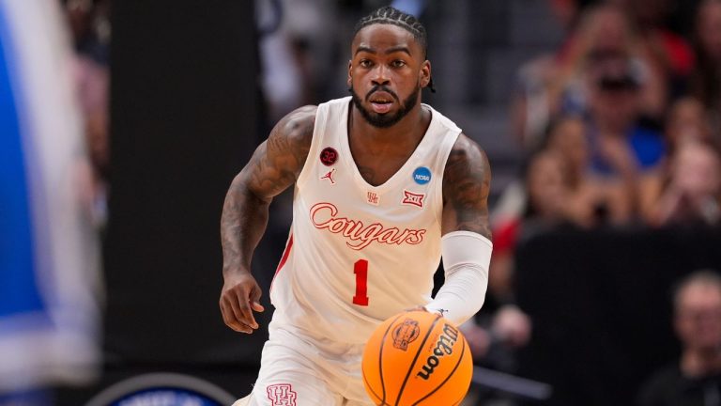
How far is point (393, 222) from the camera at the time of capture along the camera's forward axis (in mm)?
9578

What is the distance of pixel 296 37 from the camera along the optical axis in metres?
20.3

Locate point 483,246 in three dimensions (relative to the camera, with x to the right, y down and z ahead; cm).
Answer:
(47, 17, 934)

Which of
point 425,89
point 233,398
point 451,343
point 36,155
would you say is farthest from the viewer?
point 425,89

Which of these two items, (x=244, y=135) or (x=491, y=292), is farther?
(x=491, y=292)

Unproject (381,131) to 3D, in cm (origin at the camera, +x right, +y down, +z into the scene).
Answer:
(8, -28, 946)

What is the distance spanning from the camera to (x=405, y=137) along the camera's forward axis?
9539 millimetres

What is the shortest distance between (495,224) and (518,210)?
13.3 inches

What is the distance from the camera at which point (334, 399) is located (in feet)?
32.7

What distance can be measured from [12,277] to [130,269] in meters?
7.22

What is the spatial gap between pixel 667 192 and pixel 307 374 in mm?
8026

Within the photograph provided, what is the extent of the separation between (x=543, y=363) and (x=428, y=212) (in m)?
7.15

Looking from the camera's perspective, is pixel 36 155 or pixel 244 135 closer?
pixel 36 155

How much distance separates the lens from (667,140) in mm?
18687

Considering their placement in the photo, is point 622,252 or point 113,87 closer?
point 113,87

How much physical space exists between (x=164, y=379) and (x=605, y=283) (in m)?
4.90

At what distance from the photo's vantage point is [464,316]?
914 cm

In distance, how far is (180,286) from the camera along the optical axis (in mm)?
12414

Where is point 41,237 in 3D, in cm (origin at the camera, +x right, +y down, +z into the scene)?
(-69, 7, 523)

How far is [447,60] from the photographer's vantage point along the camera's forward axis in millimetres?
23141

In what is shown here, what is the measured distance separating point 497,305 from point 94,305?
532cm

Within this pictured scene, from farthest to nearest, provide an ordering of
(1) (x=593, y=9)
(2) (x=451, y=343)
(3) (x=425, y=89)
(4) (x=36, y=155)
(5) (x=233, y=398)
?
(1) (x=593, y=9) → (3) (x=425, y=89) → (5) (x=233, y=398) → (2) (x=451, y=343) → (4) (x=36, y=155)

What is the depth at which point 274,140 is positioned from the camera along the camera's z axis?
975cm
